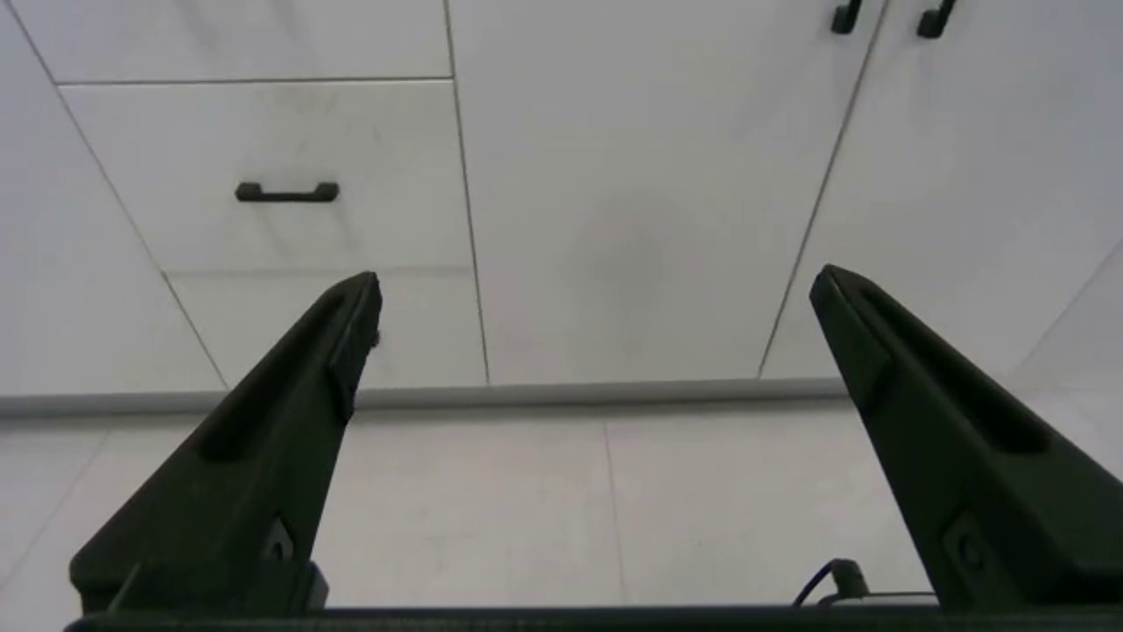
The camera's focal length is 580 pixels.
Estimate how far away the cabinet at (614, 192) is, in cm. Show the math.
Actual size ≈ 37.3 cm
Endpoints: (471, 192), (816, 192)
Size in the image = 816 − 471 = 345 px
Depth = focal length × actual size / size in the image = 580 × 37.3 / 345 = 62.7 cm
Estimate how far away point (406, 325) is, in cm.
73.0
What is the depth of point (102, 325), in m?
0.719
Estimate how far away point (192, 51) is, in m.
0.519
